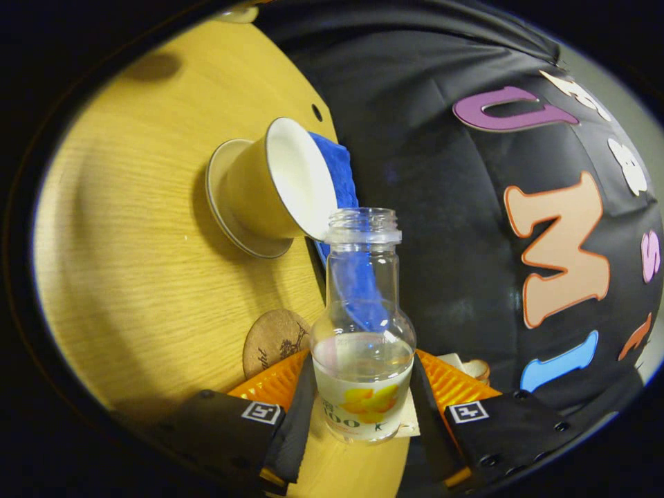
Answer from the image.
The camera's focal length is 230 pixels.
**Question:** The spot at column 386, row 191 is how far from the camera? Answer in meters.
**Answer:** 0.493 m

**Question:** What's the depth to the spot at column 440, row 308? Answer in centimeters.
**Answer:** 44.0 cm

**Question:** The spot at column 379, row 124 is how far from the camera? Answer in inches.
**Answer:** 17.5 in

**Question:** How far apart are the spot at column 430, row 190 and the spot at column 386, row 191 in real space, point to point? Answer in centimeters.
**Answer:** 10.5 cm

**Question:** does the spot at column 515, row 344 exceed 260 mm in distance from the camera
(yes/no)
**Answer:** yes

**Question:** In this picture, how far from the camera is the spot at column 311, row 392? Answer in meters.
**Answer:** 0.093 m

